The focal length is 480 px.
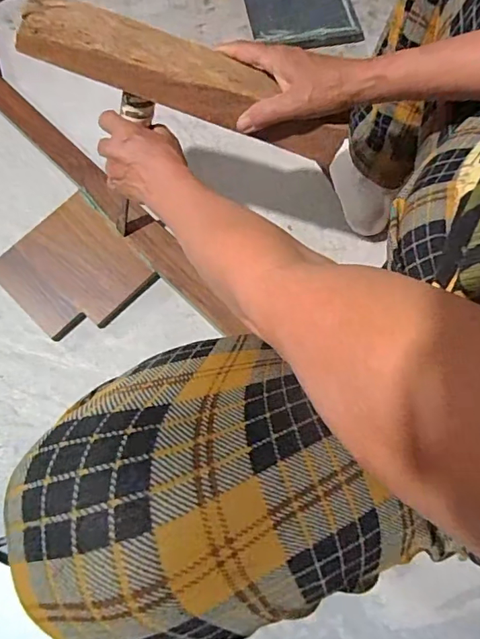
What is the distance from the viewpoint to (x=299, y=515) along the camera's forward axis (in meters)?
0.205

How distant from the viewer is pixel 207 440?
7.86 inches

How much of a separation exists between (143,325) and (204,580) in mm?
473

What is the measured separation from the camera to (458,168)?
340 millimetres

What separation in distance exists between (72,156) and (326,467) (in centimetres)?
61.0

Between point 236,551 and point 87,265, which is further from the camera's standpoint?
point 87,265

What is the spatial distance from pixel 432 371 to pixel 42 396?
0.520 m

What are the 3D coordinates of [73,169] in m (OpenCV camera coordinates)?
(-0.241, -0.217, 0.660)

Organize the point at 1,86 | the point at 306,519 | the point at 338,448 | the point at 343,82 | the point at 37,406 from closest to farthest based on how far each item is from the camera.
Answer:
1. the point at 306,519
2. the point at 338,448
3. the point at 343,82
4. the point at 37,406
5. the point at 1,86

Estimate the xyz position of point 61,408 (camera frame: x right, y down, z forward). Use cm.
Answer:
(-22.4, 11.2, 58.7)

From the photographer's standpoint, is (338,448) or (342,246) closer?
(338,448)

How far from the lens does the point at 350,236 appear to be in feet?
2.278

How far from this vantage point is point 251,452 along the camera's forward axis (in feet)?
0.672

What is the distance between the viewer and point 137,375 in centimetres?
24.1

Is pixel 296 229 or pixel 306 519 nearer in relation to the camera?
pixel 306 519

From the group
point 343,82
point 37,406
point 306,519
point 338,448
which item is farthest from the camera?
point 37,406

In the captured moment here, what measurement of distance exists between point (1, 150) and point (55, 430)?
2.021ft

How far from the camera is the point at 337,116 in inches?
17.14

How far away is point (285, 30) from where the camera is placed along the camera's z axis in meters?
0.762

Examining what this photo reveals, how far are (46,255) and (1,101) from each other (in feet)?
0.884

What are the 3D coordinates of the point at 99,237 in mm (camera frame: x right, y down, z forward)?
(-192, -112, 632)

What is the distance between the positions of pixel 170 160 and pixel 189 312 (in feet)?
0.813

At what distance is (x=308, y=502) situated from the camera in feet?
0.685
